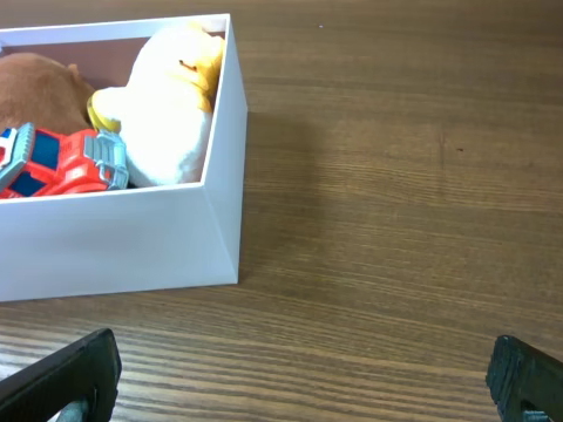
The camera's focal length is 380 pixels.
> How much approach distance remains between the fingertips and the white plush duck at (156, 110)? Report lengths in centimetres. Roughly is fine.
About 18 cm
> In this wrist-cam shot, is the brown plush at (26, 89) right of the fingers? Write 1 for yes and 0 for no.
0
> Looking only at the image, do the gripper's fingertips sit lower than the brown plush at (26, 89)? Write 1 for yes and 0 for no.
1
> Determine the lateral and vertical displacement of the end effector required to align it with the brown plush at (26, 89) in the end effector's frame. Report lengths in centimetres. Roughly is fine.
Left: 19 cm / up: 4 cm
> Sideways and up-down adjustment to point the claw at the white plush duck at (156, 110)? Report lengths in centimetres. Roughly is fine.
Left: 10 cm / up: 3 cm
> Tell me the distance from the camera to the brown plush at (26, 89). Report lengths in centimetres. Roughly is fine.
About 26 cm
